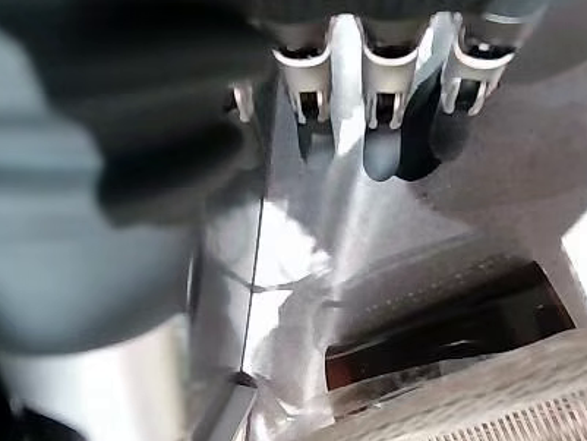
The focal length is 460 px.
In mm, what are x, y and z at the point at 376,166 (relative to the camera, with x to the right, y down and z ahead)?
(33, -21, 187)

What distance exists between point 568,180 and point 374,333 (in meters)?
0.319

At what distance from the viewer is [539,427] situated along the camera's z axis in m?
0.296

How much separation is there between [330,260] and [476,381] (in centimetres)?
41.0

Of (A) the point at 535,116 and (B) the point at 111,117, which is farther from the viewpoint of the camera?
(A) the point at 535,116

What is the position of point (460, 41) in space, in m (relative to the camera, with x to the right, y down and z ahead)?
(0.041, -0.043, 0.119)

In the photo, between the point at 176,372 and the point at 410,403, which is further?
the point at 410,403

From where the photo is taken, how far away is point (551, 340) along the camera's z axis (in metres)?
0.235

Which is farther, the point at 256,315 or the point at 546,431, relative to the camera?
the point at 256,315

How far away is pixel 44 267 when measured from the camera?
0.062 meters

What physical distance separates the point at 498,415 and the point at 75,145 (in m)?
0.236

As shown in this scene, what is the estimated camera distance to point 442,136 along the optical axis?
0.545 ft

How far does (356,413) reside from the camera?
0.845 ft

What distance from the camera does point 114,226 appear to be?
62mm

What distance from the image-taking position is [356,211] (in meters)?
0.617

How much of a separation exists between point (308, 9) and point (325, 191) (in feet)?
1.780

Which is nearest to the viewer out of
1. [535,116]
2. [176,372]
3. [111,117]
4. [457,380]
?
[111,117]

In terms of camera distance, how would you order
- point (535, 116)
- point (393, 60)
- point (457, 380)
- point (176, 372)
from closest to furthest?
point (176, 372)
point (393, 60)
point (457, 380)
point (535, 116)

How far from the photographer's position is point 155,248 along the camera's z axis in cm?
6.7

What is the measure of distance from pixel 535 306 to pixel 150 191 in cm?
56.0

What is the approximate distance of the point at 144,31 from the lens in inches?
2.12

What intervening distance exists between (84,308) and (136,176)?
2.1 cm

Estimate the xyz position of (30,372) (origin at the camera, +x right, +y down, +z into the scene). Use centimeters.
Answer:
(-4.0, 2.3, 7.1)
